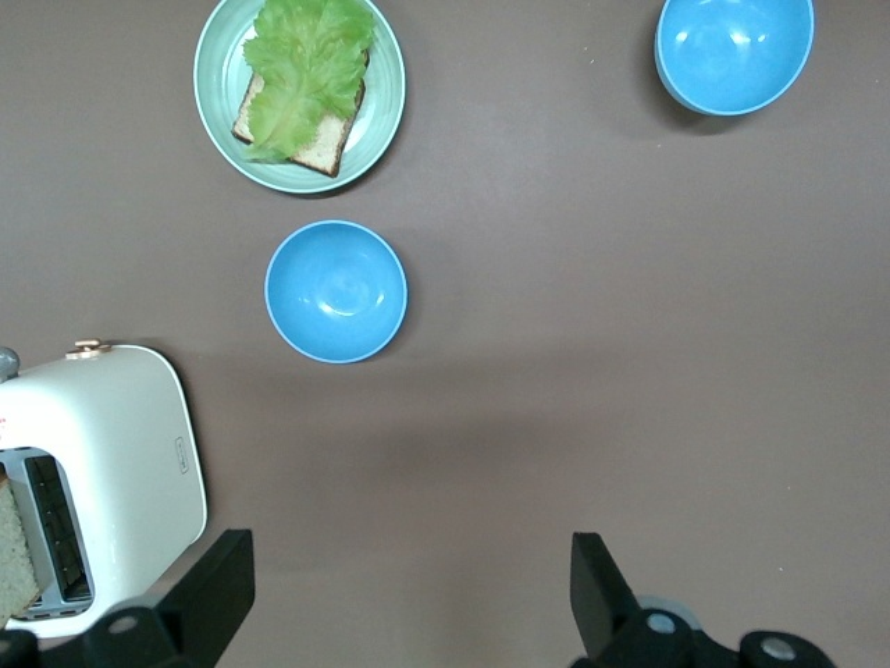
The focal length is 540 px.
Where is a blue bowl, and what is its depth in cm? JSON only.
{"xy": [335, 279], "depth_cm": 54.9}
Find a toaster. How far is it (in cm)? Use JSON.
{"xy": [100, 462], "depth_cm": 43.4}
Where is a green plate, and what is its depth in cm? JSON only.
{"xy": [224, 73], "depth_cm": 51.7}
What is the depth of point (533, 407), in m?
0.58
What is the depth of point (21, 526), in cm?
44.2
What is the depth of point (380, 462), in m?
0.59
